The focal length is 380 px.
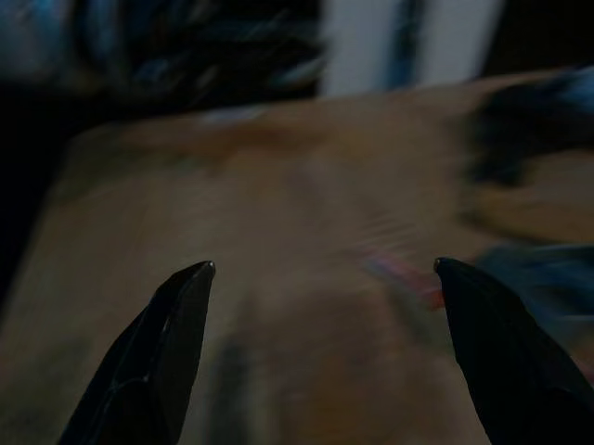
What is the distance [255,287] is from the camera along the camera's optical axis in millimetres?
201

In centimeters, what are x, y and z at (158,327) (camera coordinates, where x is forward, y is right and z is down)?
(7.6, -2.7, 2.2)

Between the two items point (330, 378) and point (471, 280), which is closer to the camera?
point (471, 280)

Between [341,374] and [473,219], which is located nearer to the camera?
[341,374]

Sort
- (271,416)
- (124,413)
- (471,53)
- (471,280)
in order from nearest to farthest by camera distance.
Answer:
(124,413)
(471,280)
(271,416)
(471,53)

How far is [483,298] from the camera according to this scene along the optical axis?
84 mm

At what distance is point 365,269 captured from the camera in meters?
0.209

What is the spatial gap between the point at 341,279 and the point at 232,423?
8.7 cm

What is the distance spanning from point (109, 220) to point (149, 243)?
0.132 ft

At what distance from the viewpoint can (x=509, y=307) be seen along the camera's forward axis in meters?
0.080

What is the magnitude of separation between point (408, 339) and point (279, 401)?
0.064 meters

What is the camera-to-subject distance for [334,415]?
0.497 ft

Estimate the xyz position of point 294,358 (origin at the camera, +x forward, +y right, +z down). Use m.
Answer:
(0.169, 0.000, 0.063)

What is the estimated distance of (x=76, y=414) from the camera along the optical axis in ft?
0.211

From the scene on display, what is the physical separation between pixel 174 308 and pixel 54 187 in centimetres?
25.2

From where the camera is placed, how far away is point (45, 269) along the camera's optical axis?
21.4cm

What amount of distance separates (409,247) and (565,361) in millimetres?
154

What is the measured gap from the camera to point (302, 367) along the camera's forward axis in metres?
0.166

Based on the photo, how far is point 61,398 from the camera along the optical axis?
16.0 cm

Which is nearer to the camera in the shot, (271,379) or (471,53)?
(271,379)

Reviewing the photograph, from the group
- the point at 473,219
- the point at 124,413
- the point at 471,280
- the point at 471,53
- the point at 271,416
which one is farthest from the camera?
the point at 471,53

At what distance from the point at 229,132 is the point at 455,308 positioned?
0.271m

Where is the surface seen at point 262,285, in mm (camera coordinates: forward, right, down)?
(202, -18, 36)
